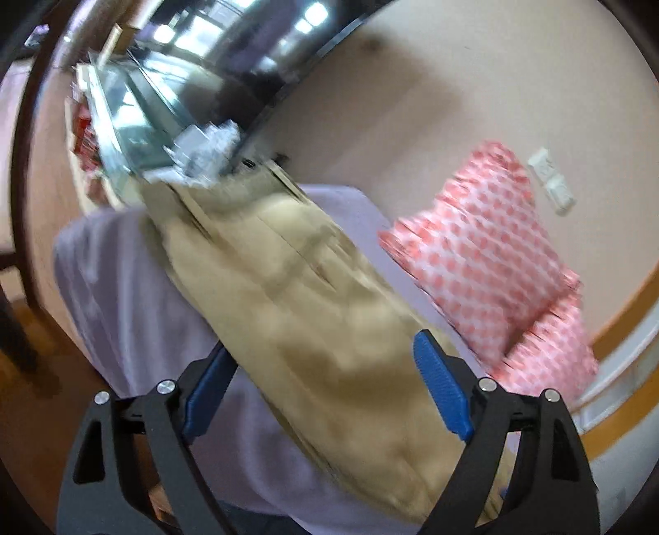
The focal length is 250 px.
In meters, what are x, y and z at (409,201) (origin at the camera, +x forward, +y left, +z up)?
(0.629, -0.213, 0.177)

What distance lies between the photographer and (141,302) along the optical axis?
0.12 meters

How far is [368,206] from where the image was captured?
546mm

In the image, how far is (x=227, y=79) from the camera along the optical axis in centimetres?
54.4

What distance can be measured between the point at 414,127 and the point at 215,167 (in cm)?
51.8

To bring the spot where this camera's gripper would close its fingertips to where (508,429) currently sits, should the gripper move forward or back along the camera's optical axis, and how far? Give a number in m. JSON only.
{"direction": "back", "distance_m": 0.084}

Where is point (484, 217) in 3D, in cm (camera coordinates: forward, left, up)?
(47.8, -34.4, 11.4)

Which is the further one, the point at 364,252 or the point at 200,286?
the point at 364,252

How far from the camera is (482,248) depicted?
0.47m

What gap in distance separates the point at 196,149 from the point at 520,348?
1.02 meters

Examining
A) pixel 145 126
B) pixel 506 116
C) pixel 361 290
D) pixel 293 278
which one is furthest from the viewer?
pixel 145 126

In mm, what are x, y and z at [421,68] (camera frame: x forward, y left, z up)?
(502, -258, 553)

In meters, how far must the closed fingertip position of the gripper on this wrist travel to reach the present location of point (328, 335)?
0.02

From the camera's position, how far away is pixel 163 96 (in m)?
0.64

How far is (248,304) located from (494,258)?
1.751 feet

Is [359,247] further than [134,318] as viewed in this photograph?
Yes

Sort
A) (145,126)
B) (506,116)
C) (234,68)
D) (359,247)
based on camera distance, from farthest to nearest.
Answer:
(145,126) → (234,68) → (506,116) → (359,247)

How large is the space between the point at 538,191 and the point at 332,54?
2.335ft

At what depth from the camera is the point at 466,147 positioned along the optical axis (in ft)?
1.76

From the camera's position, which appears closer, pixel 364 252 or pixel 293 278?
pixel 293 278

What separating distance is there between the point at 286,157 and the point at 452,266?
55.5 centimetres

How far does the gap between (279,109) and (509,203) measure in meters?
0.70

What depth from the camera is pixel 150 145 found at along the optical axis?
635mm

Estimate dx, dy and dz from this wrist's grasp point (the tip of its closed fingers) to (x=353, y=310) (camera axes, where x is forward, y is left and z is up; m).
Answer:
(0.055, -0.019, 0.004)

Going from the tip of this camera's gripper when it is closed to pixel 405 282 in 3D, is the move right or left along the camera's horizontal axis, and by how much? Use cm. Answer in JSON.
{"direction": "right", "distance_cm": 12.8}

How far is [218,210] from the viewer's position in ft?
0.52

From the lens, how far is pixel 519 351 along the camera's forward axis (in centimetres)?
55.4
